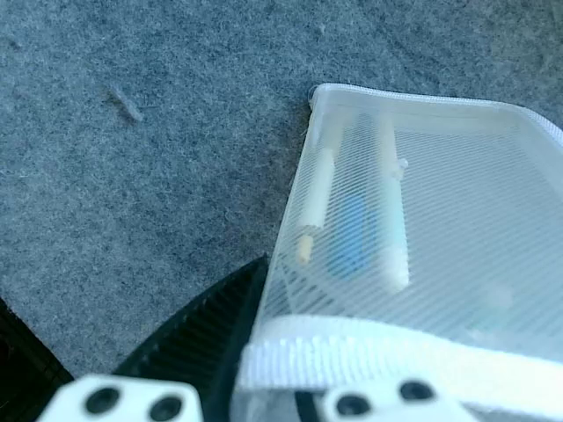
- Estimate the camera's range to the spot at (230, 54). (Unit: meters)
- Approximately 0.276 meters.
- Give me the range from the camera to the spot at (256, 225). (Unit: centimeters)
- Approximately 28.5 centimeters.
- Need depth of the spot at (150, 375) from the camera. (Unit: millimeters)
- Approximately 84 millimeters.
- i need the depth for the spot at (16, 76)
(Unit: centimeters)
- Approximately 26.8 centimeters.
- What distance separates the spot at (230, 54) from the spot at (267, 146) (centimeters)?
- Approximately 6.8 centimeters.
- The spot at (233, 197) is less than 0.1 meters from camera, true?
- No.
